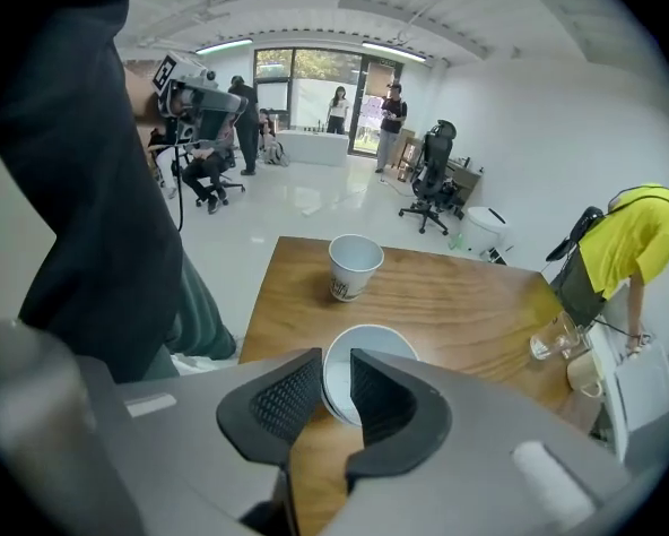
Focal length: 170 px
camera-to-spot at (356,124) minus camera-to-spot at (435,174)? Report lengths in m. Format: JSON -> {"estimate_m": 2.11}
Who's farther from the camera here, the spot at (229,192) or the spot at (313,130)? Format: JSON -> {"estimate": "spot at (313,130)"}
What's the straight distance from the spot at (313,130) over to the spot at (356,124)? Report lengths in m. Format: JSON -> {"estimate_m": 1.12}
What's the camera depth reading for the spot at (374,250)? Report lengths in m. Format: JSON -> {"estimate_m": 0.24}
What's the depth of the spot at (330,342) in this frame? Report lengths in m. Format: JSON -> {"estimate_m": 0.23}
